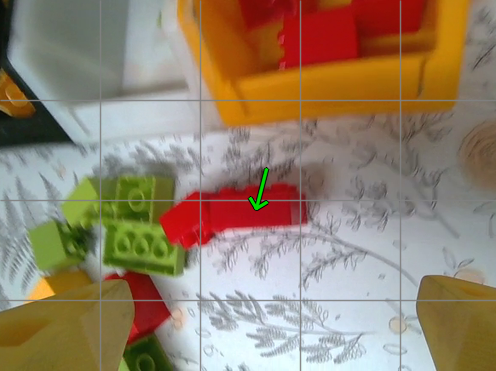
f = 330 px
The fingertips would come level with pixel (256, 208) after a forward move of 8.3 centimeters.
